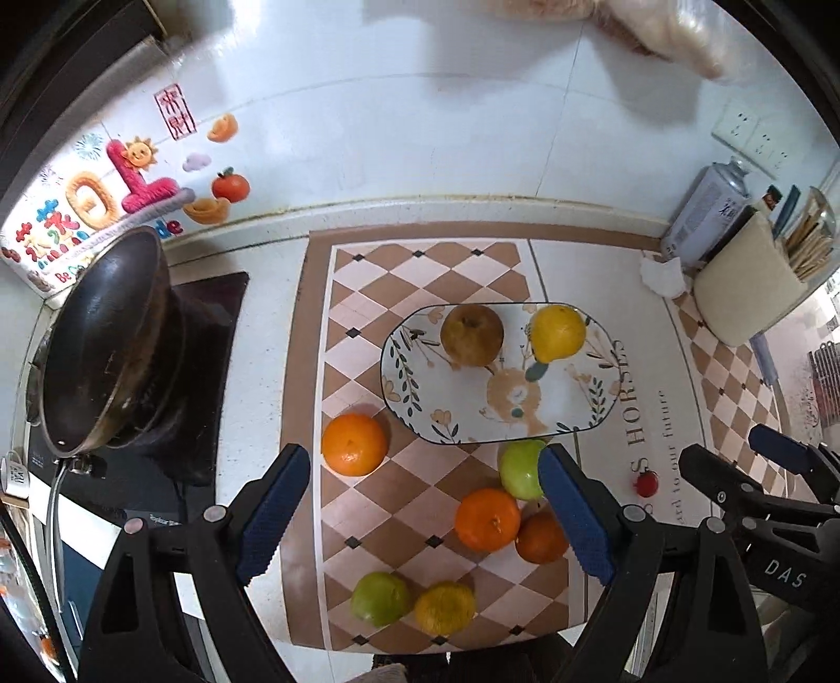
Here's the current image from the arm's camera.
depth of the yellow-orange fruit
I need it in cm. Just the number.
22.1
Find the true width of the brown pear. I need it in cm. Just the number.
6.5
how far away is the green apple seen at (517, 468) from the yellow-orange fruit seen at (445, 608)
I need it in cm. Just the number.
14.9
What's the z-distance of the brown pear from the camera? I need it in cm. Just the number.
31.4
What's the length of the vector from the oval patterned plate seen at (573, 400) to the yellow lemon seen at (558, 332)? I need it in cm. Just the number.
8.5
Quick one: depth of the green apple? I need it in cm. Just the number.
27.8
